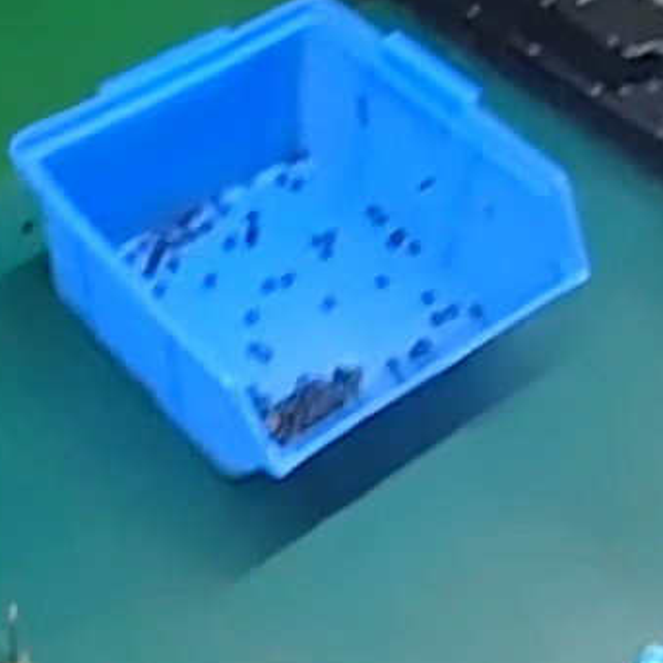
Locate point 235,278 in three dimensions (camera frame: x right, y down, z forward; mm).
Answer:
(-32, -18, 465)

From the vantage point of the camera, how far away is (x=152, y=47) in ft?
1.786

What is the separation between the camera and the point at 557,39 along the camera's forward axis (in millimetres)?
522

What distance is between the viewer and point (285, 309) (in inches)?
18.04

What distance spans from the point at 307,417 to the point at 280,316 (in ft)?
0.125

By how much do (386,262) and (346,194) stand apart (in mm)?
31

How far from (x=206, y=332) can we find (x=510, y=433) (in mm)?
102

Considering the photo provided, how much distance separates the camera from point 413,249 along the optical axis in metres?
0.479

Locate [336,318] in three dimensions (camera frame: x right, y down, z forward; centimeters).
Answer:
(0.1, -0.4, 46.0)

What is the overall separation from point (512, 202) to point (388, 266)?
5.9 centimetres

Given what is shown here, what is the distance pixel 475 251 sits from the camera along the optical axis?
453 mm

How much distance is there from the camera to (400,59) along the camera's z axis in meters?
0.453

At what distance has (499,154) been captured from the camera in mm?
432

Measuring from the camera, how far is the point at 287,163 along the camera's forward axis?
0.495 meters

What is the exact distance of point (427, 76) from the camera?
447mm

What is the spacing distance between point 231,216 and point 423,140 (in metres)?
0.074

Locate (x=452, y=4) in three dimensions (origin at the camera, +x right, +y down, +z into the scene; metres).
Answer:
(0.045, -0.124, 0.537)
